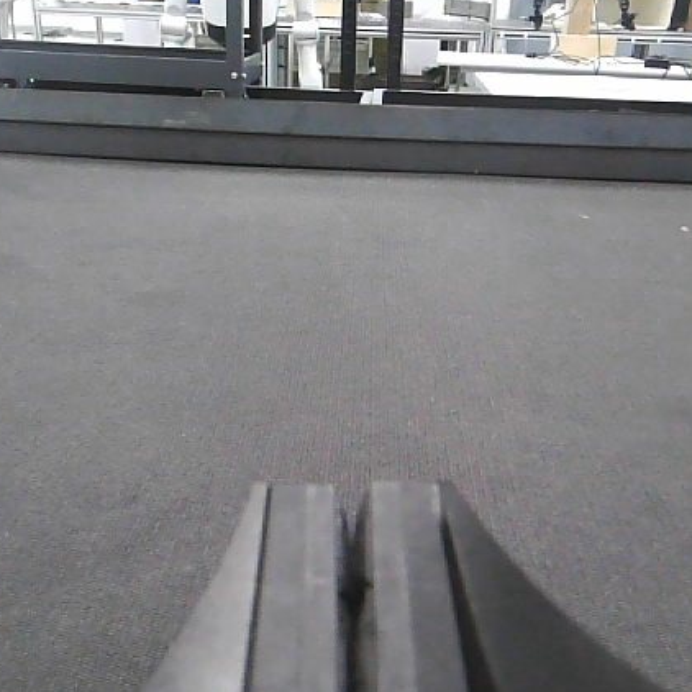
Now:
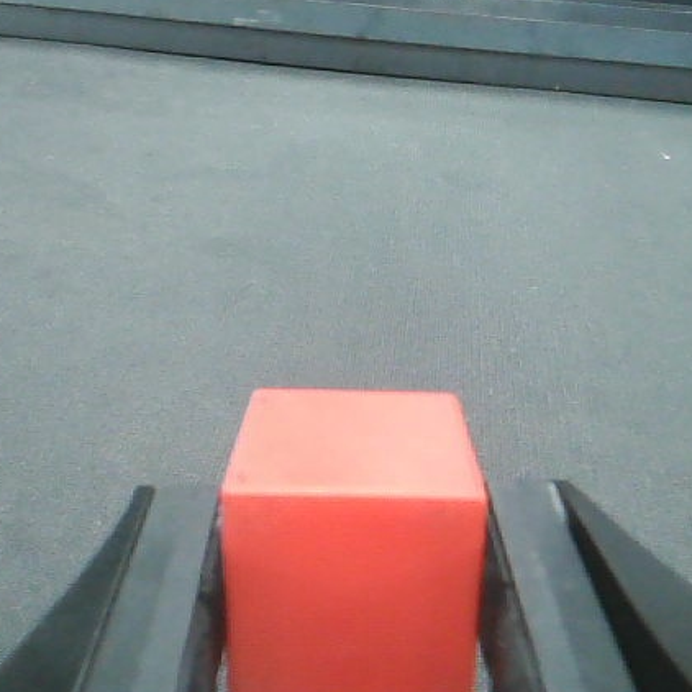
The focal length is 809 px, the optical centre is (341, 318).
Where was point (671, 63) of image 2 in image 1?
[580, 142]
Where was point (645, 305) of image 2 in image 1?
[579, 326]
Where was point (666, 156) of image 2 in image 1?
[585, 216]
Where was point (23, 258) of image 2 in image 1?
out of view
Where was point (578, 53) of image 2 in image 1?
[492, 137]
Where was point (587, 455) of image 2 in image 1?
[535, 446]
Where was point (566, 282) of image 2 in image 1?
[500, 311]
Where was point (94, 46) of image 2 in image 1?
[24, 154]
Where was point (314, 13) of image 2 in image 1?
[240, 112]
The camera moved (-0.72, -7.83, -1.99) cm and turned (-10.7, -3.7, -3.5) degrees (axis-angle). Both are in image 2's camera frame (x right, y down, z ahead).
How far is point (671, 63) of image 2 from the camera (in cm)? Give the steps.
Same point in image 1: (580, 142)
Lens distortion: small
Corrected for the turn = (580, 142) rotated by (10.7, 3.7, 3.5) degrees = (671, -13)
Shift in y = -13 − 63 = -76 px
Pixels from centre = -13 − 318 = -331 px
Depth = (focal length × move down − pixels from centre × move ahead) / shift = (809 × (-7.83) − (-331) × (-1.99)) / (-76) = (-6334.47 − 658.69) / (-76) = -6993.16 / (-76) = 92.0 cm
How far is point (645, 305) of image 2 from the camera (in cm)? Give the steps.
Same point in image 1: (579, 326)
Lens distortion: small
Corrected for the turn = (579, 326) rotated by (10.7, 3.7, 3.5) degrees = (645, 189)
Shift in y = 189 − 305 = -116 px
Pixels from centre = 189 − 318 = -129 px
Depth = (focal length × move down − pixels from centre × move ahead) / shift = (809 × (-7.83) − (-129) × (-1.99)) / (-116) = (-6334.47 − 256.71) / (-116) = -6591.18 / (-116) = 56.8 cm
